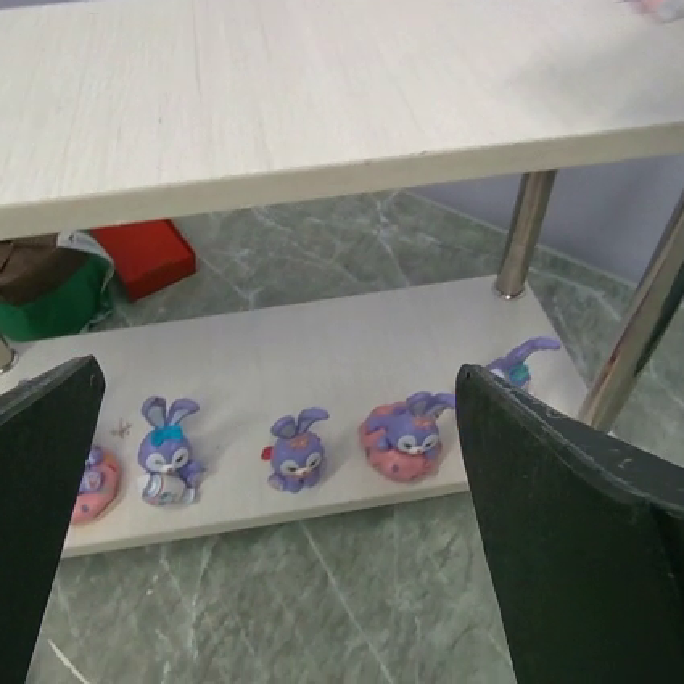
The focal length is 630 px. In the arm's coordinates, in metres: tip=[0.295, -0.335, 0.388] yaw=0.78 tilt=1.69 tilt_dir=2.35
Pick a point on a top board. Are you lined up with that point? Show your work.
Top board: pixel (42, 119)
Going straight down, the gripper lands at: (281, 425)
Gap right in the picture: about -0.110 m
Gap up in the picture: about 0.157 m
Picture right, in the arm's axes = (cos(yaw), sin(yaw)) = (cos(0.78), sin(0.78)) = (0.711, 0.703)
Picture up, in the arm's axes = (-sin(yaw), cos(yaw)) = (-0.703, 0.711)
Move = gap right * picture right + gap up * picture up = -0.110 * (0.711, 0.703) + 0.157 * (-0.703, 0.711) = (-0.189, 0.034) m
Target = tip + move = (0.295, -0.335) + (-0.189, 0.034) = (0.106, -0.301) m
Distance to move = sqrt((-0.189)^2 + 0.034^2) = 0.192 m
Lined up (within 0.02 m)? 0.192 >= 0.02, so no
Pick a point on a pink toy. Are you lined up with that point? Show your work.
Pink toy: pixel (401, 441)
Going straight down, the gripper lands at: (281, 425)
Gap right in the picture: about 0.060 m
Gap up in the picture: about 0.149 m (as if seen from straight overhead; perspective puts the point's pixel below the landing spot)
Picture right, in the arm's axes = (cos(yaw), sin(yaw)) = (cos(0.78), sin(0.78)) = (0.711, 0.703)
Picture up, in the arm's axes = (-sin(yaw), cos(yaw)) = (-0.703, 0.711)
Move = gap right * picture right + gap up * picture up = 0.060 * (0.711, 0.703) + 0.149 * (-0.703, 0.711) = (-0.062, 0.148) m
Target = tip + move = (0.295, -0.335) + (-0.062, 0.148) = (0.233, -0.187) m
Distance to move = sqrt((-0.062)^2 + 0.148^2) = 0.160 m
Lined up (within 0.02 m)? 0.160 >= 0.02, so no
